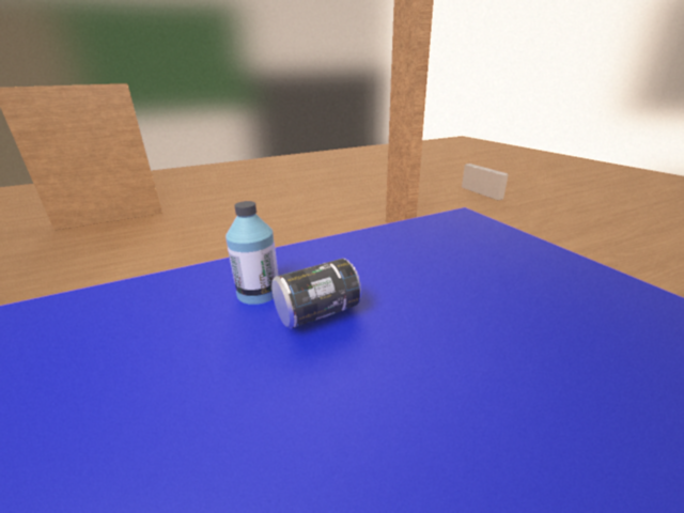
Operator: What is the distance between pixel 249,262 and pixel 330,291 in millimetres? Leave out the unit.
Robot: 130
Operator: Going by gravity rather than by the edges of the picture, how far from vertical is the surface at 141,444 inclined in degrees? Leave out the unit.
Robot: 90
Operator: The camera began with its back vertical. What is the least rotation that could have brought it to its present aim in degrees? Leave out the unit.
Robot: 27
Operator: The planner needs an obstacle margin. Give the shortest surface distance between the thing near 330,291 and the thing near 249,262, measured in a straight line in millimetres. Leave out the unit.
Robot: 30
